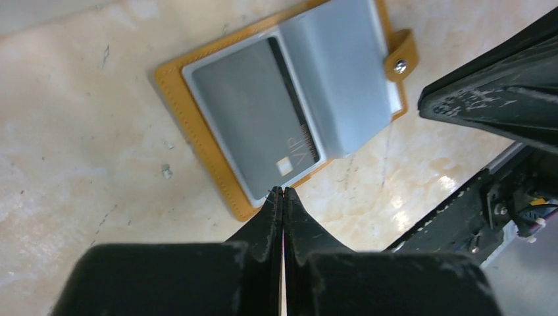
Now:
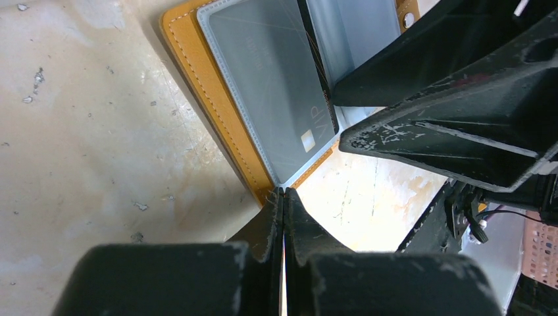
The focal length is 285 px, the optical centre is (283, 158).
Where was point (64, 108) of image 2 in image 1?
[120, 73]
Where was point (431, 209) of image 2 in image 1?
[460, 193]
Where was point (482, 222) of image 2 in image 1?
[539, 221]
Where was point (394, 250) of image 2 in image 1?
[409, 227]
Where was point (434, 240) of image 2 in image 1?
[464, 226]
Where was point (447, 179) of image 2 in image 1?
[486, 164]
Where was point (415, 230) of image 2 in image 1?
[438, 211]
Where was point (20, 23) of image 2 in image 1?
[97, 17]
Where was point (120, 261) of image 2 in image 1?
on the gripper
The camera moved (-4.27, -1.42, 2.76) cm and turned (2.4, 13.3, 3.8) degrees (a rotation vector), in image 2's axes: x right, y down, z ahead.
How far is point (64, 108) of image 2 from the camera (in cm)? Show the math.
In image 1: (120, 73)
Lens distortion: small
Without the rotation = (120, 73) rotated by (-2.4, -13.3, -3.8) degrees = (13, 86)
Shift in x = 13 - 64 = -51 px
Pixels from centre = 13 - 283 = -270 px
Depth = (focal length * move right - pixels from centre * move ahead) / shift = (285 * (-4.27) - (-270) * 2.76) / (-51) = (-1216.95 - (-745.2)) / (-51) = -471.75 / (-51) = 9.2 cm
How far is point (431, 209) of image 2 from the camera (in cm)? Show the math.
In image 1: (460, 193)
Lens distortion: small
Without the rotation = (460, 193) rotated by (-2.4, -13.3, -3.8) degrees = (381, 192)
Shift in x = 381 - 431 = -50 px
Pixels from centre = 381 - 283 = 98 px
Depth = (focal length * move right - pixels from centre * move ahead) / shift = (285 * (-4.27) - 98 * 2.76) / (-50) = (-1216.95 - 270.48) / (-50) = -1487.43 / (-50) = 29.7 cm
